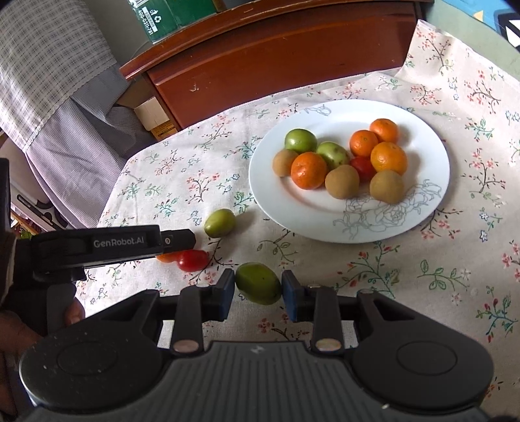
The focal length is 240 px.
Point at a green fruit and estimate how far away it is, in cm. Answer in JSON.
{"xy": [257, 281], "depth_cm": 13.2}
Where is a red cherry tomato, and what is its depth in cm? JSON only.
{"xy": [192, 260], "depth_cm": 20.8}
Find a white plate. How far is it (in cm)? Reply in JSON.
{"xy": [313, 214], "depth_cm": 19.6}
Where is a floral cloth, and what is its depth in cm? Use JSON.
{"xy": [454, 268], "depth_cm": 13.1}
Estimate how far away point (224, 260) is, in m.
0.21
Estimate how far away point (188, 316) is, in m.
0.07
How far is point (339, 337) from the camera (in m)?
0.06
